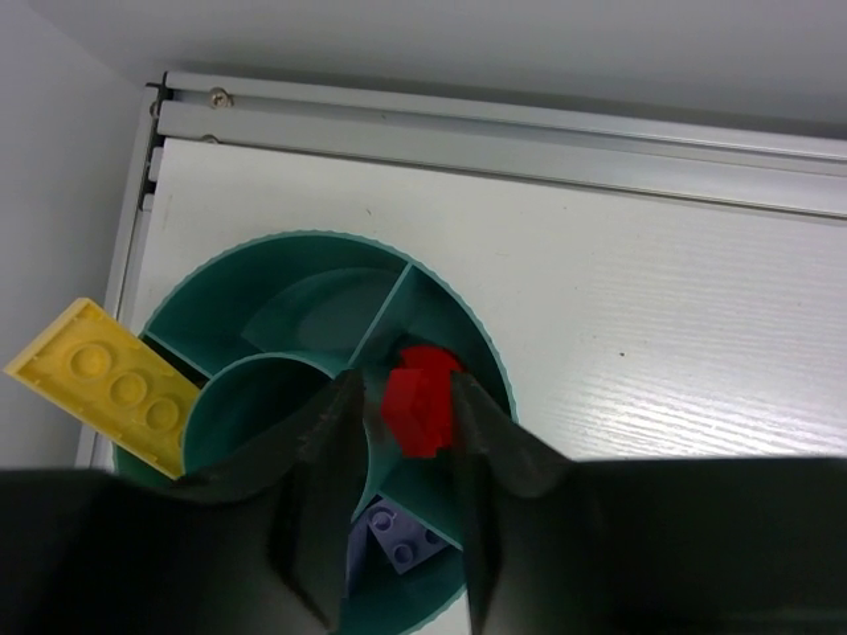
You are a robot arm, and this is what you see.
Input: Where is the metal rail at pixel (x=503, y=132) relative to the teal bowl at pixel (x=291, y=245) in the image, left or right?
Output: right
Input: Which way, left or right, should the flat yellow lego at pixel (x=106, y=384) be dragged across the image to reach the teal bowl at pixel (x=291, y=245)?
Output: right
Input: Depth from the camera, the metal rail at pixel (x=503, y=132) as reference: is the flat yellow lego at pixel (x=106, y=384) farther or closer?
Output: closer
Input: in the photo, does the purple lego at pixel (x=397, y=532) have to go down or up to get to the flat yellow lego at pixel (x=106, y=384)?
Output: up
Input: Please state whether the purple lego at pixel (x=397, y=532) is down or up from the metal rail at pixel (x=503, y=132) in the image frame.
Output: down
